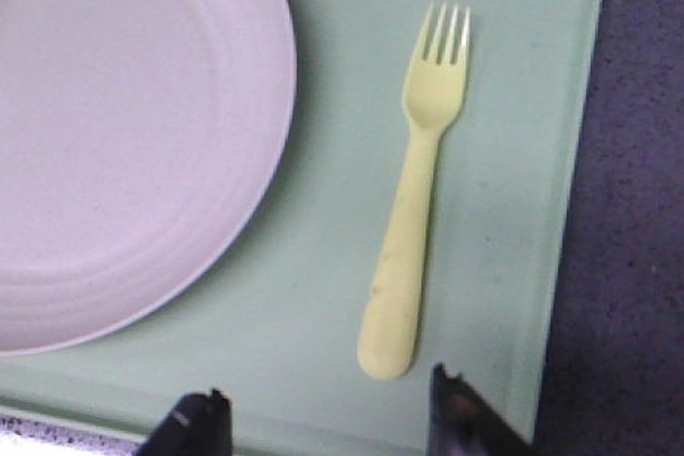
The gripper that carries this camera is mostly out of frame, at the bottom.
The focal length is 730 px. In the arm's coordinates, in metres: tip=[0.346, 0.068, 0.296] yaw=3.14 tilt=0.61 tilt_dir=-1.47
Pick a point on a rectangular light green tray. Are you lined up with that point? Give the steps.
Rectangular light green tray: pixel (263, 330)
Spot straight below the gripper: (362, 432)
Offset right in the picture ~ -0.039 m
Offset up in the picture ~ 0.042 m
Picture right, in the arm's axes = (cos(yaw), sin(yaw)) = (cos(3.14), sin(3.14)) = (-1.000, 0.002)
Picture up, in the arm's axes = (-sin(yaw), cos(yaw)) = (-0.002, -1.000)
Move = offset right * picture right + offset up * picture up = -0.039 * (-1.000, 0.002) + 0.042 * (-0.002, -1.000) = (0.039, -0.042) m
Target = tip + move = (0.346, 0.068) + (0.039, -0.042) = (0.385, 0.026) m
Distance to move = sqrt(0.039**2 + (-0.042)**2) = 0.057 m
Lined up (within 0.02 m)? 0.057 >= 0.02, so no
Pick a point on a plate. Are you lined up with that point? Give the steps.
Plate: pixel (104, 115)
Spot straight below the gripper: (362, 432)
Offset right in the picture ~ -0.107 m
Offset up in the picture ~ 0.137 m
Picture right, in the arm's axes = (cos(yaw), sin(yaw)) = (cos(3.14), sin(3.14)) = (-1.000, 0.002)
Picture up, in the arm's axes = (-sin(yaw), cos(yaw)) = (-0.002, -1.000)
Move = offset right * picture right + offset up * picture up = -0.107 * (-1.000, 0.002) + 0.137 * (-0.002, -1.000) = (0.107, -0.137) m
Target = tip + move = (0.346, 0.068) + (0.107, -0.137) = (0.453, -0.069) m
Distance to move = sqrt(0.107**2 + (-0.137)**2) = 0.174 m
Lined up (within 0.02 m)? 0.174 >= 0.02, so no
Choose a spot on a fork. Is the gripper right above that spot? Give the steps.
Fork: pixel (433, 85)
Spot straight below the gripper: (362, 432)
Offset right in the picture ~ 0.036 m
Offset up in the picture ~ 0.144 m
Picture right, in the arm's axes = (cos(yaw), sin(yaw)) = (cos(3.14), sin(3.14)) = (-1.000, 0.002)
Picture up, in the arm's axes = (-sin(yaw), cos(yaw)) = (-0.002, -1.000)
Move = offset right * picture right + offset up * picture up = 0.036 * (-1.000, 0.002) + 0.144 * (-0.002, -1.000) = (-0.036, -0.144) m
Target = tip + move = (0.346, 0.068) + (-0.036, -0.144) = (0.310, -0.076) m
Distance to move = sqrt((-0.036)**2 + (-0.144)**2) = 0.148 m
Lined up (within 0.02 m)? 0.148 >= 0.02, so no
